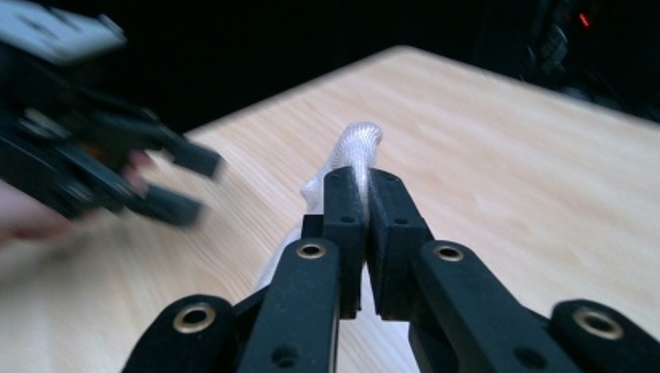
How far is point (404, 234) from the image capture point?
72 mm

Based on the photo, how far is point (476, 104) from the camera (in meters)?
0.396

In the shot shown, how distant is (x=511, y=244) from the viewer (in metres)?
0.255

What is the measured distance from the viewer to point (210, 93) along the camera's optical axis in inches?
31.72

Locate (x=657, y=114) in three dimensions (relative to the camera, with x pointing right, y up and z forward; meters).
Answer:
(1.173, 0.258, 1.234)

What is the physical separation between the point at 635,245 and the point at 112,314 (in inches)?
14.59

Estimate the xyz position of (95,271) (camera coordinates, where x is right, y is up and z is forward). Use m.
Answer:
(-0.180, -0.065, 0.266)

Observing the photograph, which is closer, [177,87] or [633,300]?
[633,300]

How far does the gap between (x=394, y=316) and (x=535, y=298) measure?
191 mm

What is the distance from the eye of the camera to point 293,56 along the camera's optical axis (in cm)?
91.2

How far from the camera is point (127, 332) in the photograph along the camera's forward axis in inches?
9.00

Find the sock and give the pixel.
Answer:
[358, 144]

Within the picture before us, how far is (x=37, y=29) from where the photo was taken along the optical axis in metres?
0.198

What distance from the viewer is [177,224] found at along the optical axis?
23.2cm

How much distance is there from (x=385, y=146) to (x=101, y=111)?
24.1 centimetres

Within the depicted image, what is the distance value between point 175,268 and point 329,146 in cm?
18.2

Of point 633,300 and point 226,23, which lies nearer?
point 633,300

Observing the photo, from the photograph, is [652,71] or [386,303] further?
[652,71]
